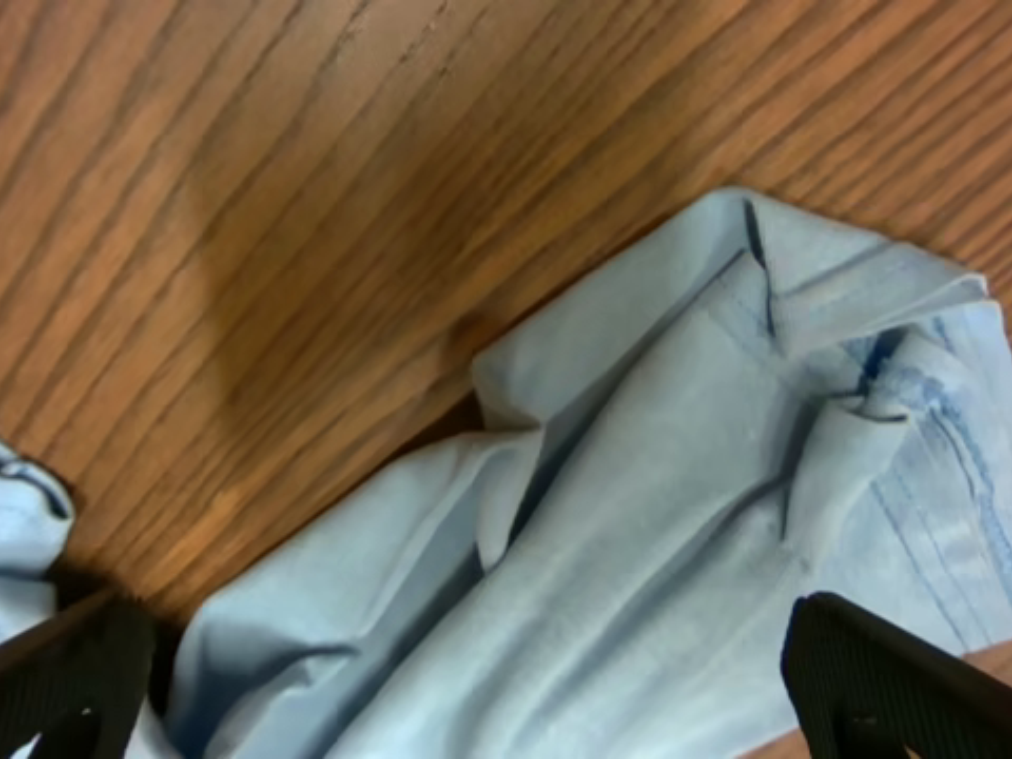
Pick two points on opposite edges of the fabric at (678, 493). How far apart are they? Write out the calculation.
True span ≈ 25.3 cm
Edges: (169, 709), (1009, 353)
Apparent span = √((1009 − 169)² + (709 − 353)²) = 912 px
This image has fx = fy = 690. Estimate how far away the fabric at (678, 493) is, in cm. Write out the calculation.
Depth = focal length × true span ÷ apparent span = 690 × 25.3 ÷ 912 = 19.1 cm
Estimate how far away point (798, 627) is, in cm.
9.3
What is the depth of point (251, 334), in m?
0.167
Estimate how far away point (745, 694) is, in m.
0.199
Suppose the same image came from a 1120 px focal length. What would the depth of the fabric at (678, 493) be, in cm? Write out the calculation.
Depth = focal length × true span ÷ apparent span = 1120 × 25.3 ÷ 912 = 31.1 cm
